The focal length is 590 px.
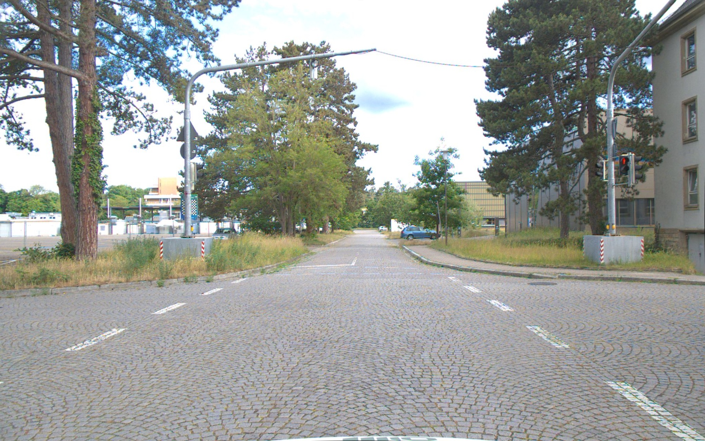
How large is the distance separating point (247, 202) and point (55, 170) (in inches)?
1522

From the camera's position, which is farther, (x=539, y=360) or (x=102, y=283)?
(x=102, y=283)

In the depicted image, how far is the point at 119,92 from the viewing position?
24.0 metres

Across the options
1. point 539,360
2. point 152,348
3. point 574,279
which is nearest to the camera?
point 539,360

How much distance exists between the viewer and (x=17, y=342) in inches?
325

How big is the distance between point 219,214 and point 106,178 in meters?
36.3

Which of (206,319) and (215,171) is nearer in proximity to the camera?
(206,319)

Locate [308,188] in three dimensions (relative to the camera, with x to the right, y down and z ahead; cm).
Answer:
(-413, -223, 4887)

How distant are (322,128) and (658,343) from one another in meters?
50.0

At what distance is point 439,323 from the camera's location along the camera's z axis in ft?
29.4

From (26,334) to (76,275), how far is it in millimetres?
7354

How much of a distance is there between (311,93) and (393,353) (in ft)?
157

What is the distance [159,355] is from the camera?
7098mm

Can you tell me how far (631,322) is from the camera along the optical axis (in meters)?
9.16

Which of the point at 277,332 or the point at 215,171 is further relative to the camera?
the point at 215,171

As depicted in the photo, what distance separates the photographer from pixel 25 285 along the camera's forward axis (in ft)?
47.7

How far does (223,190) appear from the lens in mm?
56851

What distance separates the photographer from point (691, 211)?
31971mm

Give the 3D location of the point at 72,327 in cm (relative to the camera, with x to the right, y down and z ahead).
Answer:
(-448, 165, 928)

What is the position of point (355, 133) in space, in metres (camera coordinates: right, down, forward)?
(-0.33, -8.45, 63.14)

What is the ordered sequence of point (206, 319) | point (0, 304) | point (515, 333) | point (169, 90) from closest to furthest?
1. point (515, 333)
2. point (206, 319)
3. point (0, 304)
4. point (169, 90)

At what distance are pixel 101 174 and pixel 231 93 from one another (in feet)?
128

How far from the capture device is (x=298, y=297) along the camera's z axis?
12.5 m
